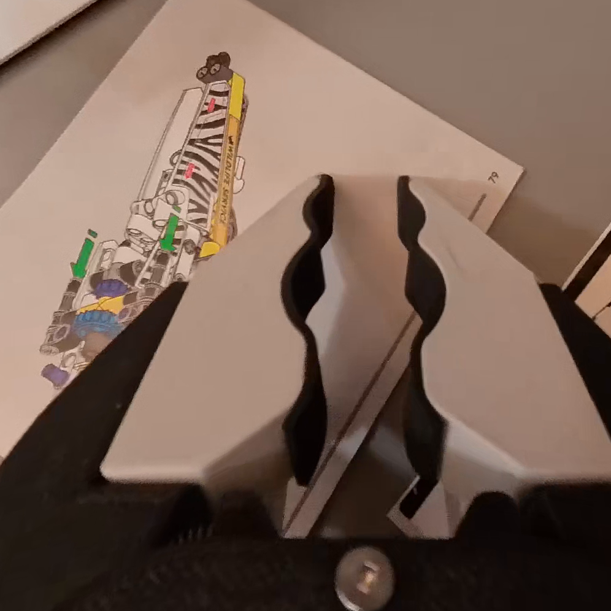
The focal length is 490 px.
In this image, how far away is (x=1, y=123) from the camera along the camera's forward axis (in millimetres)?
164

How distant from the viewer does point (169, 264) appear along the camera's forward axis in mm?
153

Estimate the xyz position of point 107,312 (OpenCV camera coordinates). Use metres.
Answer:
(-0.056, 0.000, 0.153)

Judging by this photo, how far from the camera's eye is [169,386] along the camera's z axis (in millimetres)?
81

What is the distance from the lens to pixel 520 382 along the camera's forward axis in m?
0.07

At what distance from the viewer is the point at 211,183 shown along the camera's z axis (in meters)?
0.15

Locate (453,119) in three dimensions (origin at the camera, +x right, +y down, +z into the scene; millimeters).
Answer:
(48, -60, 147)

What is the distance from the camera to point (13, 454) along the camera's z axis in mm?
75

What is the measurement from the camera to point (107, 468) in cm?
7.2

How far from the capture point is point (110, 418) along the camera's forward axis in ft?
0.26

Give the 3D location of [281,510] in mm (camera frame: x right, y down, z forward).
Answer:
(-5, 52, 140)

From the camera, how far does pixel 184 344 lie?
0.09 m
